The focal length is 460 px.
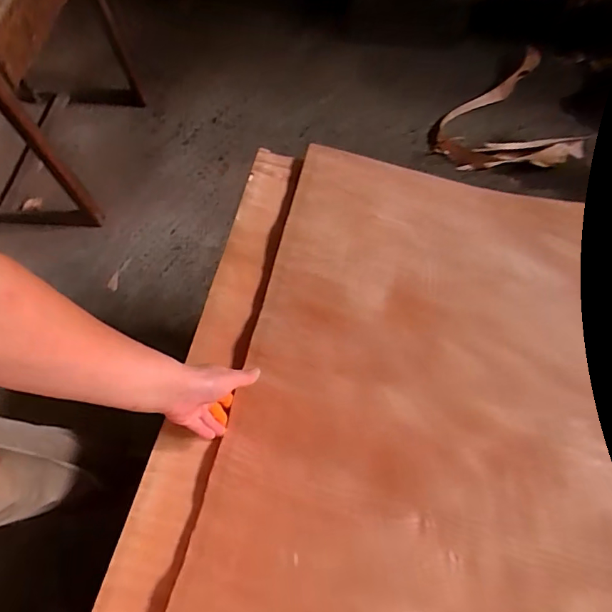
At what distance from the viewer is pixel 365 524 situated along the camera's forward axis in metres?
0.531

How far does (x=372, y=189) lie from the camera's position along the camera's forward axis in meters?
0.722

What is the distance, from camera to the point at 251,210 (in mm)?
707

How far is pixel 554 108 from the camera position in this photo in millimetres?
1352

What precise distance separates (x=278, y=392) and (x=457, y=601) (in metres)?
0.301

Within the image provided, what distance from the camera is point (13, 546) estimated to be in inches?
34.13

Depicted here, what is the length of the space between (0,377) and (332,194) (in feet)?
1.665

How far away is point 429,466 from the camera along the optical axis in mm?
554

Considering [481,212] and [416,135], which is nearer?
[481,212]

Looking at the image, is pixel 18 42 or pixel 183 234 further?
pixel 183 234

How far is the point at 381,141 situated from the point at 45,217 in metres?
1.006

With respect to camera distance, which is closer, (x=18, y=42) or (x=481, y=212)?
(x=481, y=212)

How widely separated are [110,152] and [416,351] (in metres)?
1.291

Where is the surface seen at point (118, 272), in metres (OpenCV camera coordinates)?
(-0.520, -0.094, 1.285)

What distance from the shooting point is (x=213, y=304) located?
64.1cm

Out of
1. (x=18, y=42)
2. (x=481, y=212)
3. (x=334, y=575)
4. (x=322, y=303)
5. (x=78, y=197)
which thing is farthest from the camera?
(x=78, y=197)

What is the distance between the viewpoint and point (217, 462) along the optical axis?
22.12 inches

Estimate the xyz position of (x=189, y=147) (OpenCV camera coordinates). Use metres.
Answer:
(-0.366, -0.498, 1.458)

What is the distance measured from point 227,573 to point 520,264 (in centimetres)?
56.0

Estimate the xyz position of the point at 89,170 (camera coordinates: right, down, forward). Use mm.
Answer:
(-675, -421, 1447)

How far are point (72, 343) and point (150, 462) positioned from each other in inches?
10.36

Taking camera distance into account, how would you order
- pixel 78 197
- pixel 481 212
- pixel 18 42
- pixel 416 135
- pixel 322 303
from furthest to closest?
pixel 416 135 → pixel 78 197 → pixel 18 42 → pixel 481 212 → pixel 322 303

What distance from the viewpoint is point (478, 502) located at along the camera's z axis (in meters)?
0.534
